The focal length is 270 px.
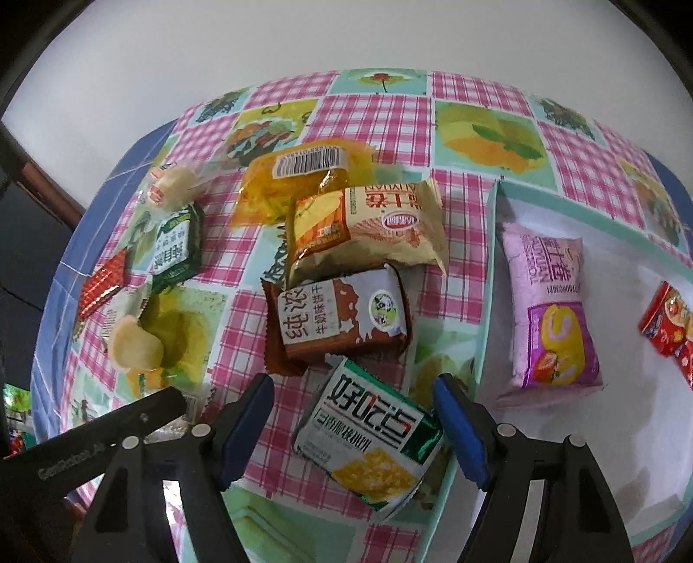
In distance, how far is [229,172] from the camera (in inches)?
9.05

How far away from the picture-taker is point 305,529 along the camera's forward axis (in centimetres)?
11.3

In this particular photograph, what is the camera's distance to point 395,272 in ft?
0.454

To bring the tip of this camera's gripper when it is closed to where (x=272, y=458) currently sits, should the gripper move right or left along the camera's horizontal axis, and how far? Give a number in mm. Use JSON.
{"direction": "left", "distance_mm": 47}

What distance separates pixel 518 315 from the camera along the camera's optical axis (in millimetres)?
113

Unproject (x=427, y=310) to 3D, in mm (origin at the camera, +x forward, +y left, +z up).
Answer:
(150, -44, -3)

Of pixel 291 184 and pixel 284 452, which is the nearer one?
pixel 284 452

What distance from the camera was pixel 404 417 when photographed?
0.107 meters

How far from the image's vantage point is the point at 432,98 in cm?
21.6

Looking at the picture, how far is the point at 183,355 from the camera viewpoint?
0.549ft

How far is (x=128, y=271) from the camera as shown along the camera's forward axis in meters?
0.214

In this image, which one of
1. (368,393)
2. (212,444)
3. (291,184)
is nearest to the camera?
(212,444)

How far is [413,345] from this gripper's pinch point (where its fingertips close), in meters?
0.039

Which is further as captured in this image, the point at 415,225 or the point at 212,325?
the point at 212,325

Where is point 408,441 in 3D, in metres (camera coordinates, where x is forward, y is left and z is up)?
(0.103, -0.025, -0.059)

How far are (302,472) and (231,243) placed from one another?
17.3 centimetres

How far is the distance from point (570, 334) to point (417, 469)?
0.092m

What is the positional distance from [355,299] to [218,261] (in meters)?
0.127

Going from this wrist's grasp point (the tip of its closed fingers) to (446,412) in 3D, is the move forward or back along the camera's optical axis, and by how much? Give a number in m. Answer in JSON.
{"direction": "back", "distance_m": 0.035}

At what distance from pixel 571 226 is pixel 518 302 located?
9.6 centimetres

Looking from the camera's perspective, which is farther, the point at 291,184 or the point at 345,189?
the point at 291,184

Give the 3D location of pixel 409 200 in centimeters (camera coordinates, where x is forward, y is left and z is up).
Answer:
(13.2, -3.1, 5.5)

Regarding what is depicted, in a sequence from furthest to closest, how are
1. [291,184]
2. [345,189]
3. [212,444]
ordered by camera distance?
[291,184] > [345,189] > [212,444]

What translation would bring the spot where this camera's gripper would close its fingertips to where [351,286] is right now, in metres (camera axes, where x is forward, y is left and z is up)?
(0.006, 0.001, 0.046)

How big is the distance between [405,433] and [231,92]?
494 millimetres

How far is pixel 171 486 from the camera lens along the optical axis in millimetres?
127

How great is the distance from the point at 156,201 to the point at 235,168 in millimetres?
90
